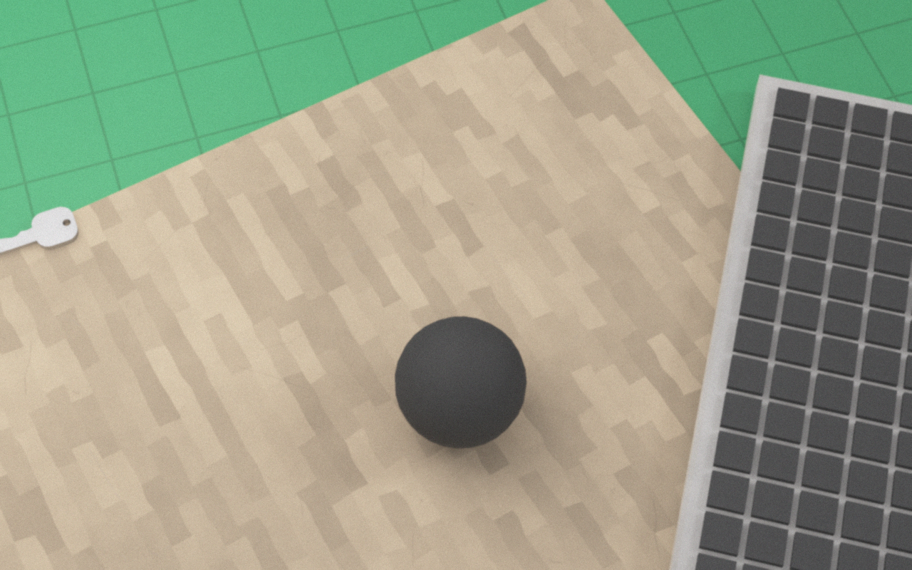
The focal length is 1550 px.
Comparing how far the point at <837, 112> and the ball seen at <460, 382> are from the camera, the farther is the point at <837, 112>.
The key seen at <45, 231> is at a depth of 72.7 centimetres.
From the look of it, the point at <307, 91> is 77.7 centimetres from the camera.
The key seen at <45, 231> and the ball seen at <460, 382> are 22.5 centimetres apart.
